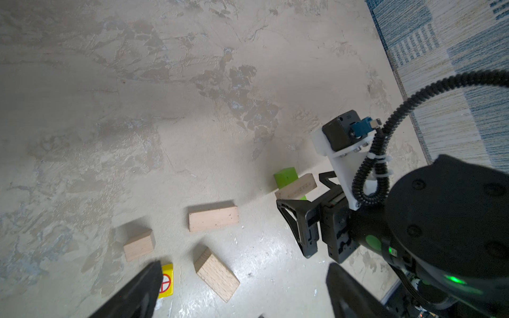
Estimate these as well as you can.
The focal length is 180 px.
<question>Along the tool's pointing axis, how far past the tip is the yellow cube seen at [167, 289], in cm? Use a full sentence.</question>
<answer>The axial distance from the jaws to the yellow cube seen at [167, 289] is 7 cm.</answer>
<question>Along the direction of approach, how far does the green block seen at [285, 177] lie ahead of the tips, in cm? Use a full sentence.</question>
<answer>In the pointing direction, the distance still to close between the jaws and the green block seen at [285, 177] is 20 cm.</answer>
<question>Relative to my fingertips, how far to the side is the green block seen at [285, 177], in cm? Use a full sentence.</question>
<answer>Taken left-right from the claw, the green block seen at [285, 177] is located 7 cm right.</answer>
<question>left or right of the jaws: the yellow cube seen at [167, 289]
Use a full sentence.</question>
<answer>To line up with the yellow cube seen at [167, 289], the gripper must shift left.</answer>
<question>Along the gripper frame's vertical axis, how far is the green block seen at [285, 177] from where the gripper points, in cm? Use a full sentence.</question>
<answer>The up/down offset of the green block seen at [285, 177] from the tool axis, in the gripper's frame, is 9 cm down.</answer>
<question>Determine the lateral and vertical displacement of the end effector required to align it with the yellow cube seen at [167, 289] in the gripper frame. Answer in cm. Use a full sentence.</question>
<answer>To center the yellow cube seen at [167, 289] on the tool axis, the gripper moves 10 cm left and 16 cm down.</answer>
